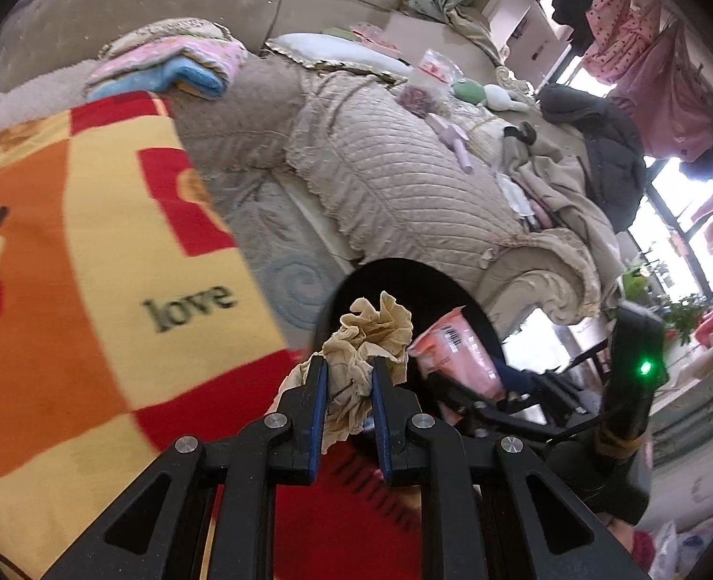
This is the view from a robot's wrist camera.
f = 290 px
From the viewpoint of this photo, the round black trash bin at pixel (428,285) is 31.2 centimetres away.
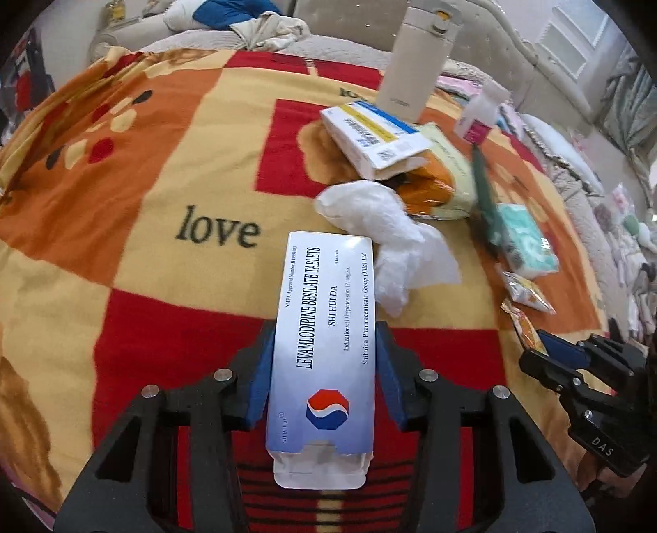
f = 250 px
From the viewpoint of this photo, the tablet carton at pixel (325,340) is 10.6 centimetres away.
